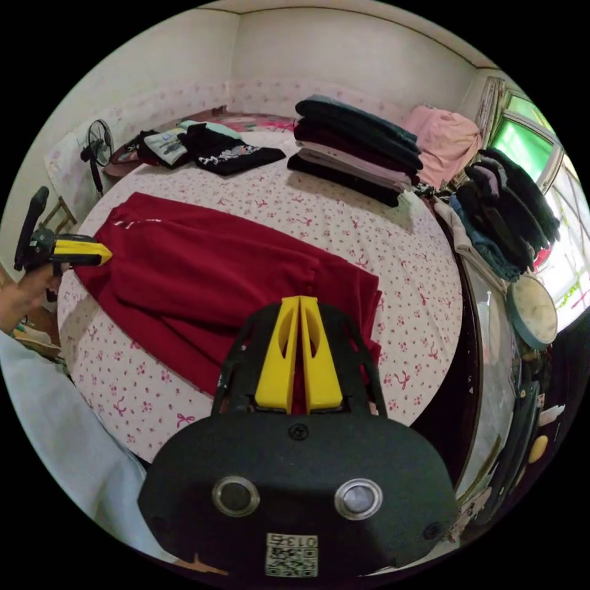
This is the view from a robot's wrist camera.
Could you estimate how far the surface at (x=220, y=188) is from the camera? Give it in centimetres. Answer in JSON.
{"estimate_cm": 32.8}
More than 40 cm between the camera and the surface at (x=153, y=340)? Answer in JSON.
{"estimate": false}
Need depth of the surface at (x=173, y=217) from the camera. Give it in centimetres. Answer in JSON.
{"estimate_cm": 25.6}
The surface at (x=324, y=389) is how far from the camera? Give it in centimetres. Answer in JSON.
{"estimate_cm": 6.3}
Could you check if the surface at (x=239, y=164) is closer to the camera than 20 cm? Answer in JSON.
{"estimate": false}
